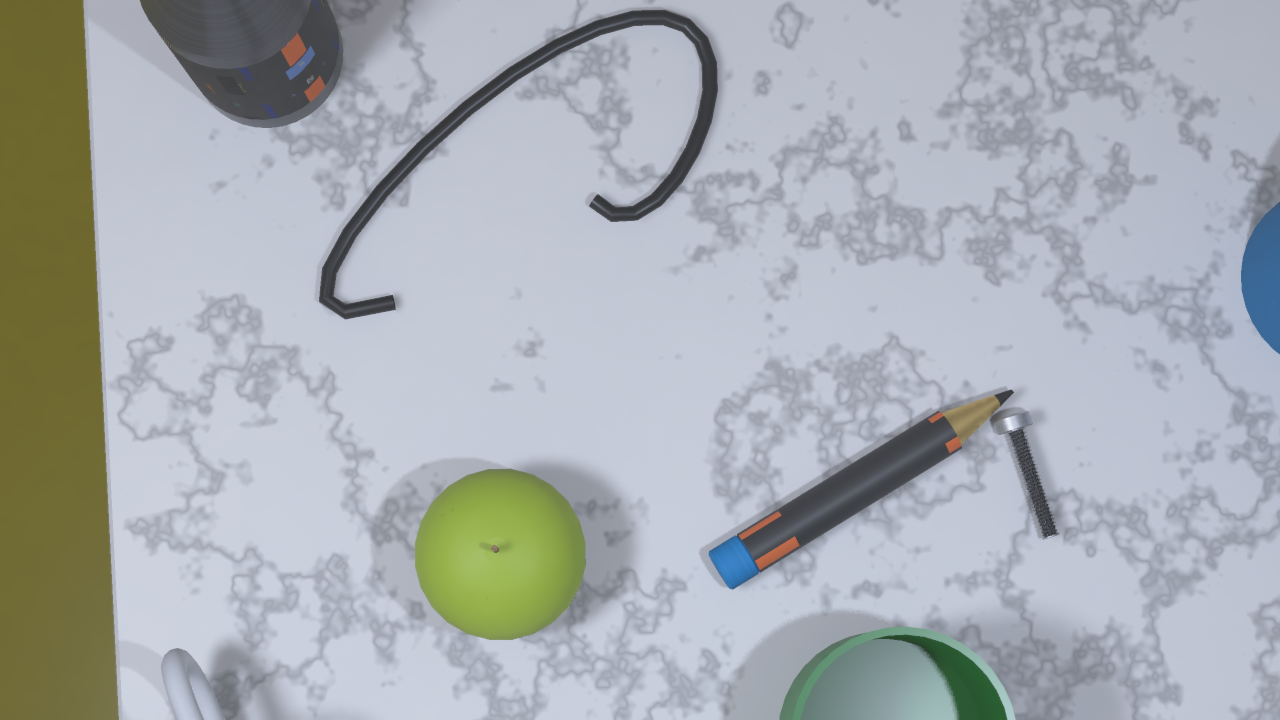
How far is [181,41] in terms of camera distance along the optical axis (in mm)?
891

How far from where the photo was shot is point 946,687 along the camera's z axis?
97.0 cm

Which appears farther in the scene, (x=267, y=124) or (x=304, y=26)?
(x=267, y=124)

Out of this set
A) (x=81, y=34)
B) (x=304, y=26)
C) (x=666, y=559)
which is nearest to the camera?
(x=304, y=26)

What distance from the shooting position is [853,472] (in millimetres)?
969

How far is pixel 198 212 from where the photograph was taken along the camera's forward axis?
100.1cm

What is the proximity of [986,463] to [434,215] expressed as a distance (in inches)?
9.99

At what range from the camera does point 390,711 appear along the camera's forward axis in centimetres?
97.3

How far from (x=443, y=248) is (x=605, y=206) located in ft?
0.23

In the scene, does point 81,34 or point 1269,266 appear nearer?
point 1269,266

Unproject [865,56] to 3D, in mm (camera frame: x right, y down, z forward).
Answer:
(96, -129, 1011)

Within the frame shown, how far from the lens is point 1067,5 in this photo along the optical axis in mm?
1014

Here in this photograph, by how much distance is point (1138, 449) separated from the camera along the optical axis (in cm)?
98.8

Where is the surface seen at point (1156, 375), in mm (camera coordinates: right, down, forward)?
(216, 6, 992)

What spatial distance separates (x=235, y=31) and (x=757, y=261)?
24.4 cm

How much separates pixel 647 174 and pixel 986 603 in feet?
0.75

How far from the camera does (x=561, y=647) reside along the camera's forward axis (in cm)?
97.6
